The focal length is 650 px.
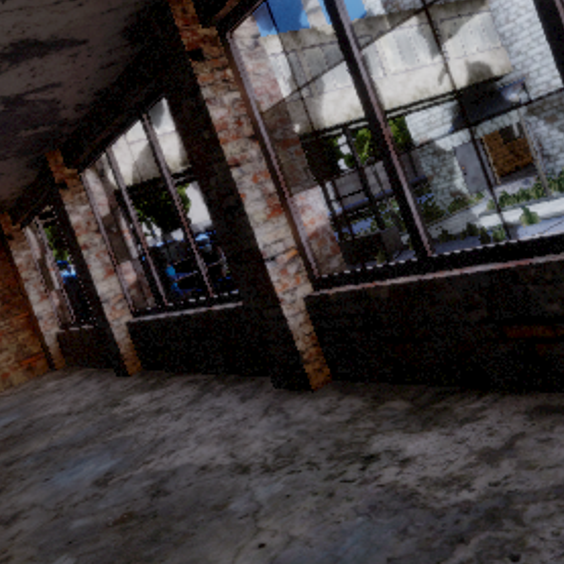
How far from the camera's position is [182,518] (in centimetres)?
368

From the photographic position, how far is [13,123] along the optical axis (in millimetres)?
6658

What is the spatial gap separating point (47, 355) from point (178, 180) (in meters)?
7.83

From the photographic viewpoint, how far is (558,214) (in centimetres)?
1624

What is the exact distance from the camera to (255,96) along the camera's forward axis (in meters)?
4.93

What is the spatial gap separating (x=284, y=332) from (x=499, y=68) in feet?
73.0

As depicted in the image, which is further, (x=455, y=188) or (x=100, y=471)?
(x=455, y=188)

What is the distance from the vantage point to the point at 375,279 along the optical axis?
447 centimetres

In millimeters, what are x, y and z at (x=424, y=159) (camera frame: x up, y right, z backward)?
(5737, 6555, -29641)

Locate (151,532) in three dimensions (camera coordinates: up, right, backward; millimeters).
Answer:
(-1330, -705, -3651)

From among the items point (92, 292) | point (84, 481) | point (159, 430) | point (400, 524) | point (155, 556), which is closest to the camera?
point (400, 524)

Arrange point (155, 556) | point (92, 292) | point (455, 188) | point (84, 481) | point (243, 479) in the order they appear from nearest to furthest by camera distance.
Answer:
point (155, 556)
point (243, 479)
point (84, 481)
point (92, 292)
point (455, 188)

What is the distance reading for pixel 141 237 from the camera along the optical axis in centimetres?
775

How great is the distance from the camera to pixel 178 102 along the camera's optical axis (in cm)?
515

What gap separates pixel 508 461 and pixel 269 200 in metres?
2.74

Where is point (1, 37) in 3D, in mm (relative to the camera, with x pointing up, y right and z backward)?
(1726, -1974, -4441)

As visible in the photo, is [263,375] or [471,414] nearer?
[471,414]

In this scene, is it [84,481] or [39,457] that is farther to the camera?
[39,457]

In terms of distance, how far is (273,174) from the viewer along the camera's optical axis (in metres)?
5.00

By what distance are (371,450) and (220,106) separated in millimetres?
2751

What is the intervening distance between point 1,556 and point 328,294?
2.67m

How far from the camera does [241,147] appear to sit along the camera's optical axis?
4935 mm

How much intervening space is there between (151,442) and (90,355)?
6.11 metres
